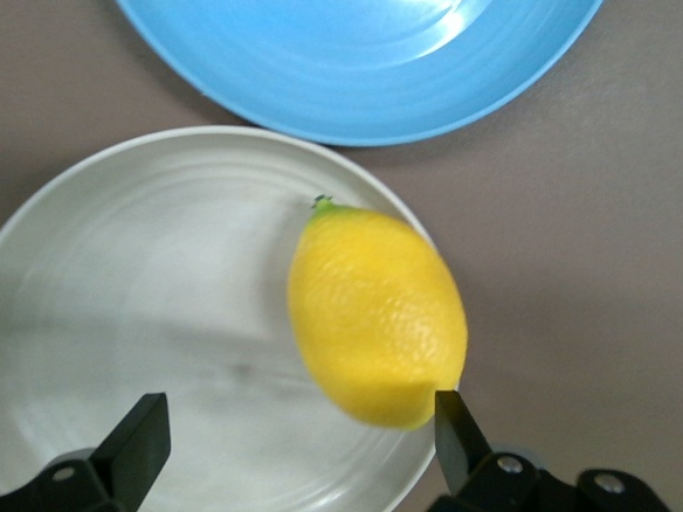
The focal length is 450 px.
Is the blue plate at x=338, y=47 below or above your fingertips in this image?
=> above
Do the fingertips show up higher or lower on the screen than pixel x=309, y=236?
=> lower
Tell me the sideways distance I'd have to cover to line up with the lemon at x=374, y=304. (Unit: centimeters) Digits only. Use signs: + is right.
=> +2.5
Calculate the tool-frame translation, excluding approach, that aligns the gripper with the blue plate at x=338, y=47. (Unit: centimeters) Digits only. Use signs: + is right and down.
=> (+1.3, -13.2)
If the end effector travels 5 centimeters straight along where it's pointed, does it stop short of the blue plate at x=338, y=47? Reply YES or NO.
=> NO
